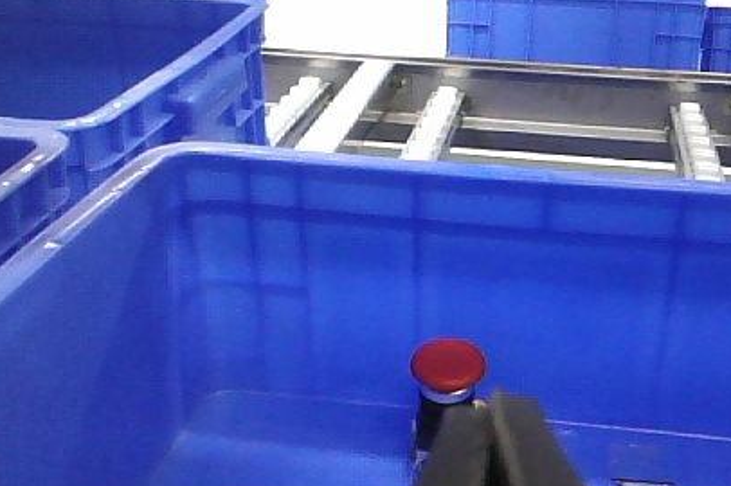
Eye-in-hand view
Question: Find the distance between the red button and the camera. (Unit: m)
Answer: 0.441 metres.

Question: Quick check: the red button wider than 0.016 metres?
Answer: Yes.

